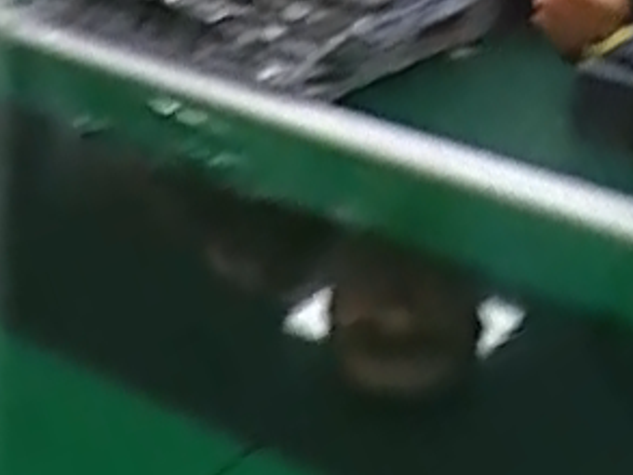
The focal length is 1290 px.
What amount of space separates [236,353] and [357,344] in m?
0.139

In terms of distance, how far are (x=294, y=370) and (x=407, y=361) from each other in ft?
0.429

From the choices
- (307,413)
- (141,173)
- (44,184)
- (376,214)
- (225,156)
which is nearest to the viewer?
(376,214)

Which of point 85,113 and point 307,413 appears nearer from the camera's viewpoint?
point 85,113

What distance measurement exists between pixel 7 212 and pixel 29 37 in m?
0.332

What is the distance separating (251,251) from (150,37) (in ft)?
0.594

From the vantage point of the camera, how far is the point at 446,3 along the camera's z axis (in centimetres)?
93.8

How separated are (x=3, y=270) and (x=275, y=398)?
0.365 m

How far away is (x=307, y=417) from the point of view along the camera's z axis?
1.549 m

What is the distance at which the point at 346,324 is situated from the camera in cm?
146.3

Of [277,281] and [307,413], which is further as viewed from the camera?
[307,413]

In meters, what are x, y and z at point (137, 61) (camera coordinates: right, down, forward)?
(-0.130, -0.128, 0.934)

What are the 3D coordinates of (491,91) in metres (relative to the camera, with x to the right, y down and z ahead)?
(0.141, -0.117, 1.035)

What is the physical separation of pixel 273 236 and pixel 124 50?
17.4 centimetres

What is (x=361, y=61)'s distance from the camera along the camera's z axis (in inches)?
35.34

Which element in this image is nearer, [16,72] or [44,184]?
[16,72]

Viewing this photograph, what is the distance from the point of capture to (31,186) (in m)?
1.171

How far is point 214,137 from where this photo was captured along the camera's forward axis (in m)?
0.908

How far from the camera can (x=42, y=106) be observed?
1031 millimetres

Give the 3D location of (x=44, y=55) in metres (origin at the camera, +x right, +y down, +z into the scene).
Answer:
(-0.203, -0.136, 0.956)

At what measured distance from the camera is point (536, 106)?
1.060 metres

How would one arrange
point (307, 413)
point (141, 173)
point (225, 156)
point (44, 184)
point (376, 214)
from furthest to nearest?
point (307, 413) > point (44, 184) > point (141, 173) > point (225, 156) > point (376, 214)

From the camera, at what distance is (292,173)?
88.4 cm
